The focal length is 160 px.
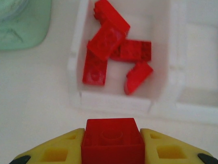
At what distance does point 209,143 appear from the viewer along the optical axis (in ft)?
0.787

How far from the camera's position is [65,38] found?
0.840 feet

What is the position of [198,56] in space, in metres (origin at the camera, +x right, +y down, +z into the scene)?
(0.150, -0.043, 0.262)

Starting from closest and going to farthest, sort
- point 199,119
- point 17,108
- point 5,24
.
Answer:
point 5,24 < point 199,119 < point 17,108

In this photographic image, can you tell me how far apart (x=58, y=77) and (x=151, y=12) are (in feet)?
0.589

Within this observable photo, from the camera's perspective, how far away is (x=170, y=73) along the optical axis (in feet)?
0.572

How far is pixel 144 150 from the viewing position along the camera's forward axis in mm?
68

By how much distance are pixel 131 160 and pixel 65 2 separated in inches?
10.76

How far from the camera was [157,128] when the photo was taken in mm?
240

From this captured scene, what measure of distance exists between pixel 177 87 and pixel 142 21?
0.142 metres

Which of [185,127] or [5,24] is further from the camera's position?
[185,127]

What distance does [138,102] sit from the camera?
200 mm

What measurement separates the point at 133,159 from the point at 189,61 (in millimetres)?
233

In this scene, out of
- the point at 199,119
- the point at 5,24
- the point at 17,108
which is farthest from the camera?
the point at 17,108

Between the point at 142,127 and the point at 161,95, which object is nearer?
the point at 161,95

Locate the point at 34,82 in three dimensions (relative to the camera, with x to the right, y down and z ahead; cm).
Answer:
(-11.3, 0.0, 24.1)

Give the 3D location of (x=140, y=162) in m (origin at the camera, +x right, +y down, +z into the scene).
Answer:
(0.013, 0.033, 0.065)

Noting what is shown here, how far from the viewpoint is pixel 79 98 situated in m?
0.199

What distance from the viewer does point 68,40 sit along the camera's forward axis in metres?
0.256

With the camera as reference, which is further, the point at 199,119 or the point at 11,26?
the point at 199,119

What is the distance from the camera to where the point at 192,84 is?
253 millimetres

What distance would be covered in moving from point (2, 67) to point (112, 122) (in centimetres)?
22.8

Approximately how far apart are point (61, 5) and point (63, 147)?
0.849 ft
